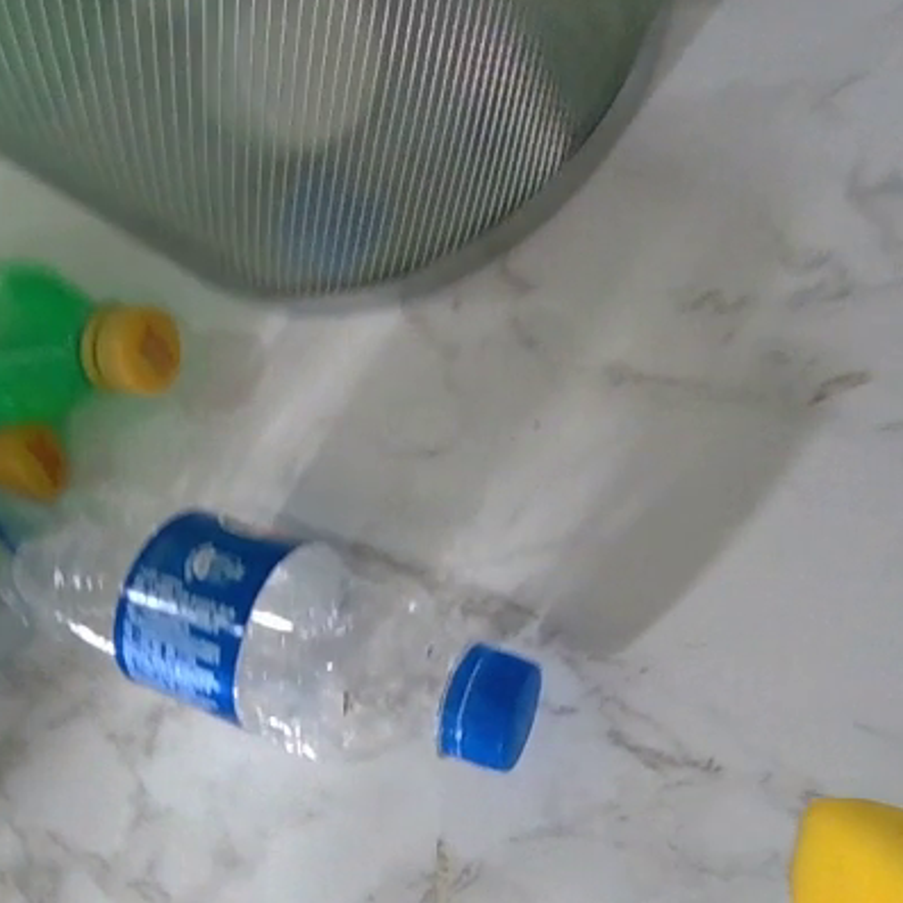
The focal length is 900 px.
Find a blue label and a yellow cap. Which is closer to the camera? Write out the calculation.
Blue label: pixel (194, 578), depth: about 24.1 cm
Yellow cap: pixel (130, 342), depth: about 29.2 cm
Depths: 24.1 < 29.2
Closer to the camera: blue label
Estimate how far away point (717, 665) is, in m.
0.23
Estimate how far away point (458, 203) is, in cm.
25.8
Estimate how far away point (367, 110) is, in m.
0.21
